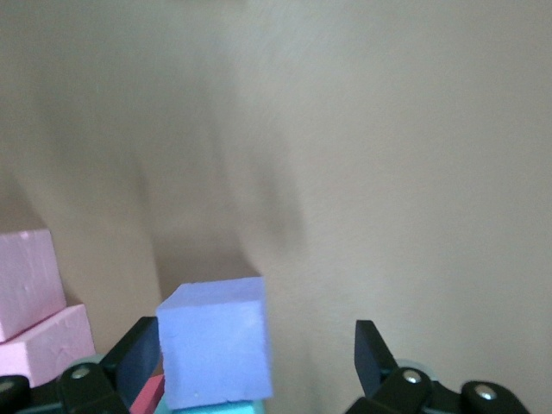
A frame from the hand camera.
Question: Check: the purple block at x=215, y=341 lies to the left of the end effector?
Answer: Yes.

